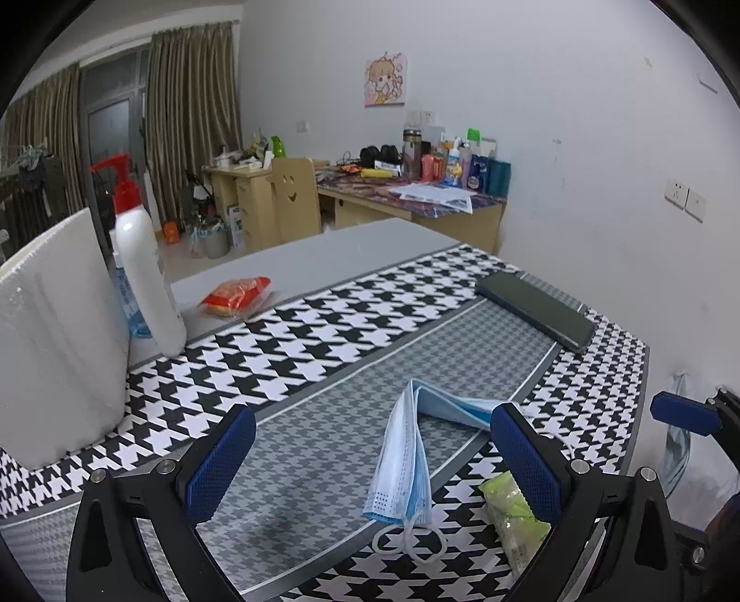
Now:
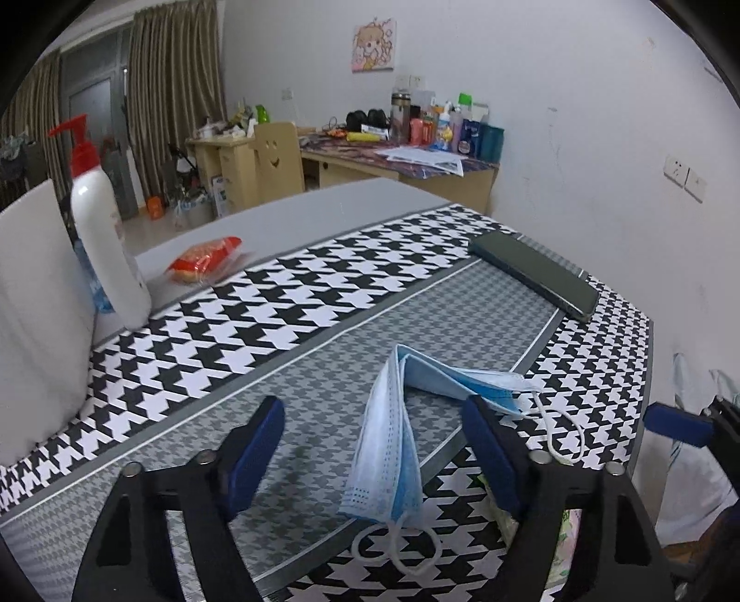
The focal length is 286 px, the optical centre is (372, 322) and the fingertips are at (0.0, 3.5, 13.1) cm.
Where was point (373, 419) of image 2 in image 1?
[392, 438]
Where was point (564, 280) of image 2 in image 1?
[563, 316]
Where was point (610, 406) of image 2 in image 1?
[600, 428]
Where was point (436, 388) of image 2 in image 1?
[444, 414]
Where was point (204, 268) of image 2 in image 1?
[237, 305]
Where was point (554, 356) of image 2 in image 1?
[549, 385]
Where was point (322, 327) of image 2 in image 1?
[346, 362]
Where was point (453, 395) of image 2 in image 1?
[458, 420]
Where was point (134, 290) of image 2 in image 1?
[172, 320]
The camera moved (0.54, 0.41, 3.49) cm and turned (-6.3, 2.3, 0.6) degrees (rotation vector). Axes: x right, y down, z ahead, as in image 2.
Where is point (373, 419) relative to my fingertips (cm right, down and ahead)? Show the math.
In image 1: (392, 438)
Lens distortion: too large to triangulate
Estimated depth: about 13.0 cm
Right of the camera: about 0.1 cm
Down from the camera: about 4.6 cm
From the fingertips = (right, down, depth) - fingertips = (0.1, 4.6, 13.0) - (0.0, 3.5, 13.1) = (0.1, 1.1, -0.1) cm
Is that point where the fingertips would close? maybe
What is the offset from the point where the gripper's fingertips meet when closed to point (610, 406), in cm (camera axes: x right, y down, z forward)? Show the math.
In image 1: (600, 428)
Lens distortion: large, but it has little effect on this depth
With the camera's turn undone = (600, 428) rotated by (6.3, -2.3, -0.6) degrees = (576, 389)
Parallax in x = 576 - 610 = -34 px
Pixels from centre = 576 - 372 = 204 px
Depth = (focal length * move right - pixels from centre * move ahead) / parallax = (286 * 0.54 - 204 * 3.49) / (-34) = (154.44 - 711.96) / (-34) = -557.52 / (-34) = 16.4 cm
Right of the camera: about 19.4 cm
Down from the camera: about 6.8 cm
From the fingertips = (right, down, depth) - fingertips = (19.4, 6.8, 16.4) - (0.0, 3.5, 13.1) = (19.4, 3.3, 3.3) cm
Is that point where the fingertips would close? no
